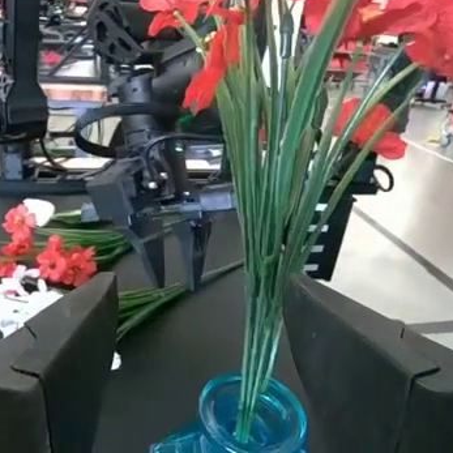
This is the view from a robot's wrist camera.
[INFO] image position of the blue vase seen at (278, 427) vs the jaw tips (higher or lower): lower
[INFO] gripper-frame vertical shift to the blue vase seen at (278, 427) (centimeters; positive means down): +9.0
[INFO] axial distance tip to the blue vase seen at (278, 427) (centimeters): 4.4
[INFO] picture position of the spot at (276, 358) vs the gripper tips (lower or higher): lower
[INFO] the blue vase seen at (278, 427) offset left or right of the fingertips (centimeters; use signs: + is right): +3.8
